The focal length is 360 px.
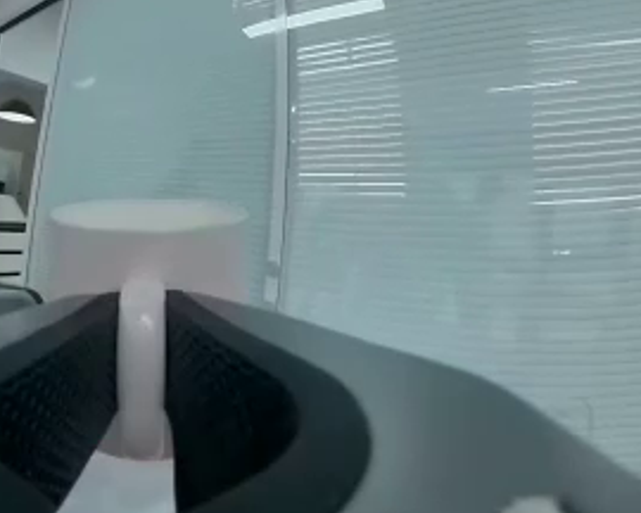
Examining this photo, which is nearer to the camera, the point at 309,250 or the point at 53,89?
the point at 309,250

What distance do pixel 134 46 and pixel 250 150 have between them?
75.0 centimetres

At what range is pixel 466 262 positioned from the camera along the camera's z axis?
0.920 meters

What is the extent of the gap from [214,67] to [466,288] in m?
0.969

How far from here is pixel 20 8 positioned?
1.373 m

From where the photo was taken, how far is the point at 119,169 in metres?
1.199

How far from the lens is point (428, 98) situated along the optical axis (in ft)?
2.970

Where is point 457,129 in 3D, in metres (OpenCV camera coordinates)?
(0.347, -0.283, 0.897)

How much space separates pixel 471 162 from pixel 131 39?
1312 millimetres

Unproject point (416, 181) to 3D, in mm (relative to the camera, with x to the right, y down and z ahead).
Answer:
(240, -171, 934)

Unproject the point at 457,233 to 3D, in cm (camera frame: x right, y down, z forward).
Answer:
(32.2, -4.1, 92.1)

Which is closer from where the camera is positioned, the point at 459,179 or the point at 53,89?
the point at 459,179

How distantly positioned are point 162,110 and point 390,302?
0.957 metres

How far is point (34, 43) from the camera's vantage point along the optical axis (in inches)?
59.99

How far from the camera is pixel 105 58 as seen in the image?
1.194 m

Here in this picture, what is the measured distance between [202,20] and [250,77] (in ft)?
1.092

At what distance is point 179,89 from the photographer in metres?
1.100

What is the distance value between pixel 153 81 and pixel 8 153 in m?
1.697

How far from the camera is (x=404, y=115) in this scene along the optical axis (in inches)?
36.38

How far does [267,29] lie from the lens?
99.2 centimetres
